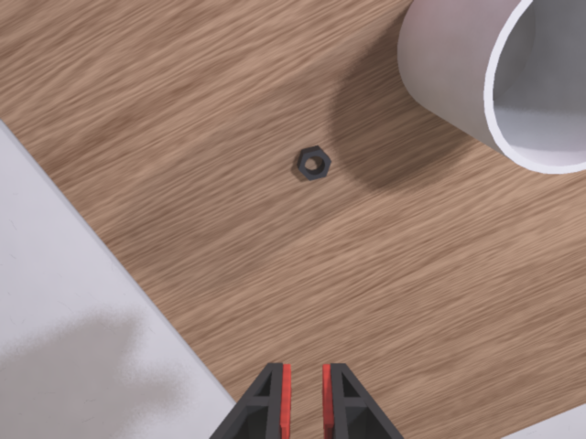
Would the nut at 318,171 be more than 20 in from the camera in this shot?
Answer: No.
please estimate depth for the mug at 525,80
Answer in a sentence.
Answer: I'd say 9.1 in.
Can you tell if pixel 575,23 is more than 17 in away from the camera?
Answer: No.
What's the range from the camera to pixel 28,13? Tell me briefly.
Answer: Estimated at 7.9 in.
Estimate the camera's range to pixel 289,117. Tell me briefly.
Answer: Approximately 9.3 in.
Estimate the camera's range to pixel 442,292. Tell me briefly.
Answer: Around 11.9 in.
